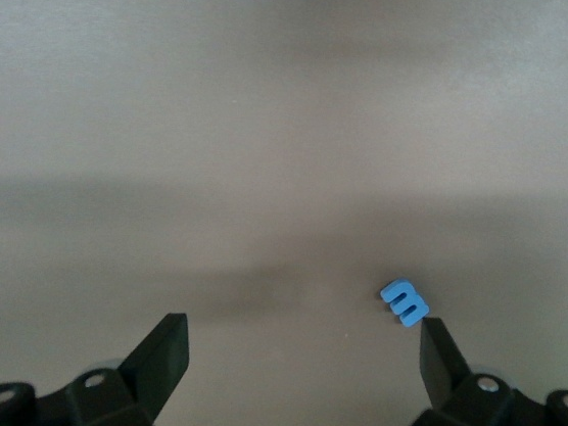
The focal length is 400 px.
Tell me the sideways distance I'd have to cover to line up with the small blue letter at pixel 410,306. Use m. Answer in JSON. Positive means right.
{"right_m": 0.072}
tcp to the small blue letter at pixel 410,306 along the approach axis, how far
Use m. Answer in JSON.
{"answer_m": 0.141}
